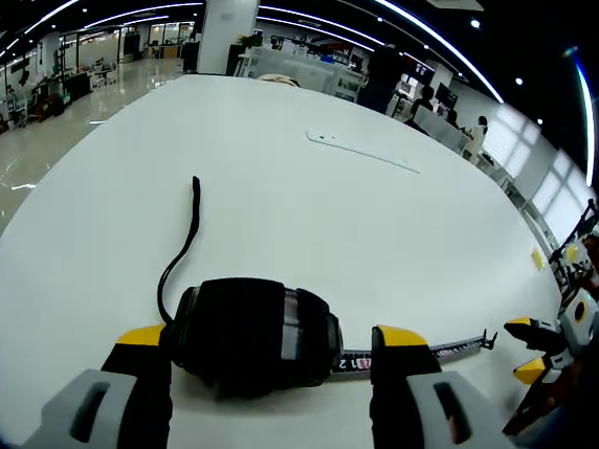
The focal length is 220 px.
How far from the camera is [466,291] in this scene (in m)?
0.242

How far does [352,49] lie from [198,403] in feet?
20.602

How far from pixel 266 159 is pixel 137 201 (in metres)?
0.187

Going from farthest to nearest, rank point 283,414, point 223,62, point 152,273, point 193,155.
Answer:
point 223,62 → point 193,155 → point 152,273 → point 283,414

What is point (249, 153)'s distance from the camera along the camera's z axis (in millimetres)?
313

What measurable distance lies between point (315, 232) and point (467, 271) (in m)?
0.268

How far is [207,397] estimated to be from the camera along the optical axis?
10.1cm

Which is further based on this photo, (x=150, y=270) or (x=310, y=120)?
(x=310, y=120)

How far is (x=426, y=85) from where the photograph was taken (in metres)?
2.657

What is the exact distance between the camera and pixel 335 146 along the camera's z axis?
423 mm

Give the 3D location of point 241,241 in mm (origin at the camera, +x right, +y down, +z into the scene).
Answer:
(-53, 15, 198)

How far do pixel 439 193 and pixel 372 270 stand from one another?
0.366 meters

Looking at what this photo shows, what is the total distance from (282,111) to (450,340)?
56.5 cm

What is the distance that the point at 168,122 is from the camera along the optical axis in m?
0.331

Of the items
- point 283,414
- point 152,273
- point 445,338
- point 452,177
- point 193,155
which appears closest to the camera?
point 283,414

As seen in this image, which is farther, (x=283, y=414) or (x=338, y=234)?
(x=338, y=234)

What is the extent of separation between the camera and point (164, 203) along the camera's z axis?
7.94 inches

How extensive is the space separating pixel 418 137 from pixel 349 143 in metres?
0.630

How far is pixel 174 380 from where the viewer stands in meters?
0.101

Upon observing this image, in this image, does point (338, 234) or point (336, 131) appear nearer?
point (338, 234)

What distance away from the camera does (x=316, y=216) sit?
9.97 inches

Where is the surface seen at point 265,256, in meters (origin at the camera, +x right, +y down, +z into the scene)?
(-0.030, 0.029, 0.194)

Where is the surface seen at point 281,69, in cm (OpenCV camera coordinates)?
(-7.8, -81.1, 94.5)
